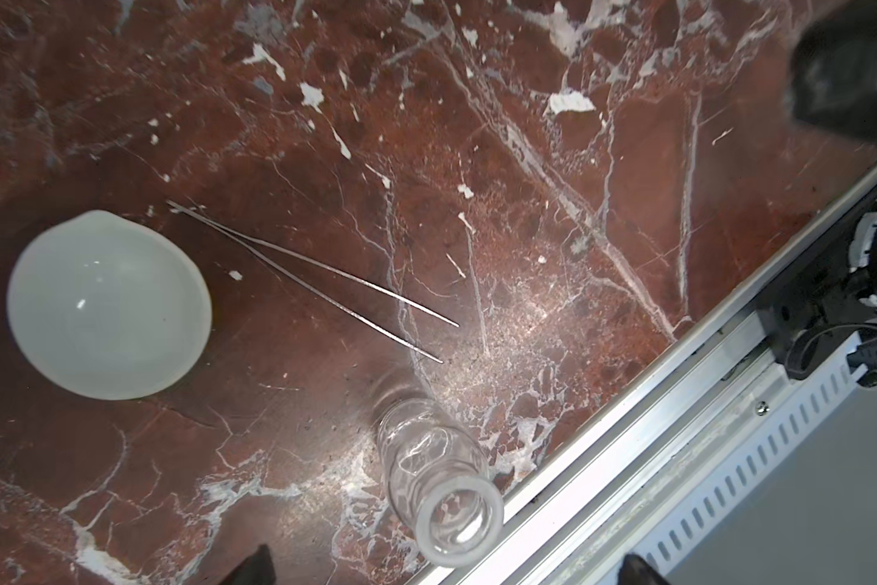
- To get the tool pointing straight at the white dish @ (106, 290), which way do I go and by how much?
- left: 13.2 cm, up: 3.3 cm
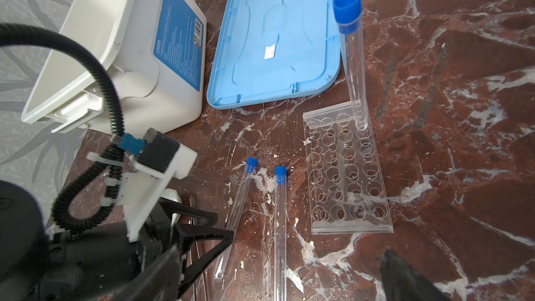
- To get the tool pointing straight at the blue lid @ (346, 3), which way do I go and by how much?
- right: 4.2 cm, up: 10.3 cm
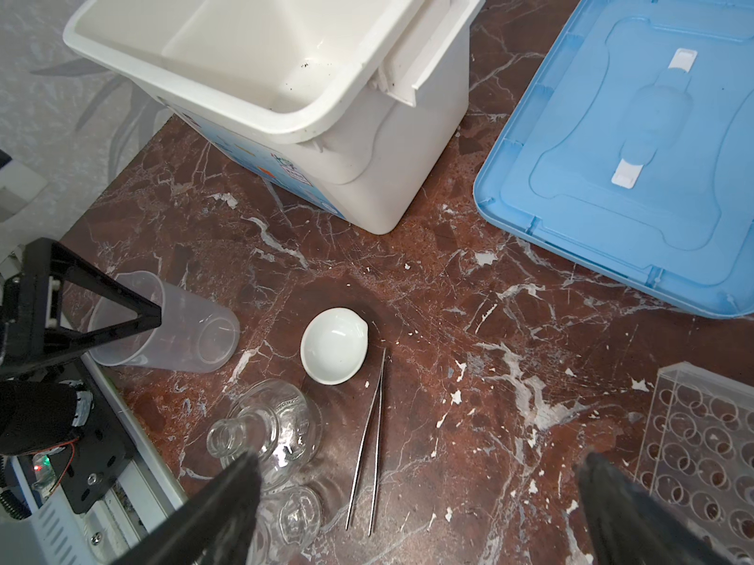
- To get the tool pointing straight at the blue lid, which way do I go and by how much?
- right: 22.5 cm, up: 4.7 cm
